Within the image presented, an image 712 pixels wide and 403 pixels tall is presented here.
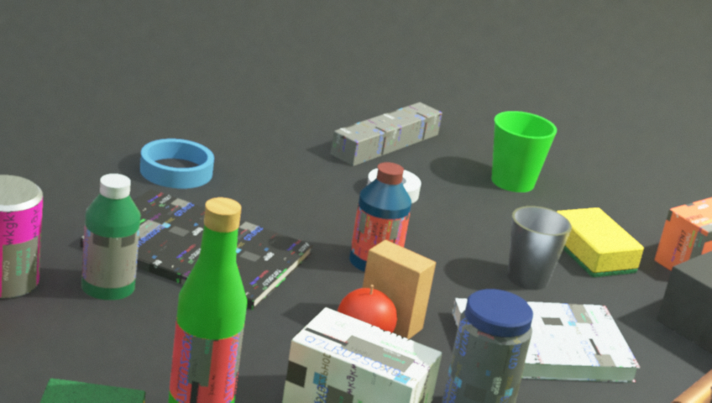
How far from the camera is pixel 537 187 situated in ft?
5.861

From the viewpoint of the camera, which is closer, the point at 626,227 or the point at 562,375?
the point at 562,375

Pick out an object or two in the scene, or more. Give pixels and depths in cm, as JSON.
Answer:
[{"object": "sponge", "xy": [600, 244], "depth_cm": 158.4}]

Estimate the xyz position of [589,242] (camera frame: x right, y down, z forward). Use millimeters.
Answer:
(281, 49, 1586)

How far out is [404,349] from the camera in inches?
48.85

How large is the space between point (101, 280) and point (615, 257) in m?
0.613

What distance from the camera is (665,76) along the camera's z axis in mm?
2253

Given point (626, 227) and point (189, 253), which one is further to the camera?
point (626, 227)

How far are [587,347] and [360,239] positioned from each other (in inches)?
11.20

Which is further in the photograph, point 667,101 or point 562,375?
point 667,101

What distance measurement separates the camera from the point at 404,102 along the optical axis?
1.982 meters

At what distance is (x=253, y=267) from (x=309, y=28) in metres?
0.828

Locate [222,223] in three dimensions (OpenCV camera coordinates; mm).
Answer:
(-113, 19, 1110)

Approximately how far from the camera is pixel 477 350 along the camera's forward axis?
4.031 feet

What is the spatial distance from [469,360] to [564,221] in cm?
35.2

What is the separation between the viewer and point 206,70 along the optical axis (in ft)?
6.504

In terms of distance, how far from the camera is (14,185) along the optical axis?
1350 millimetres

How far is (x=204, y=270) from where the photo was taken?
1.132 m
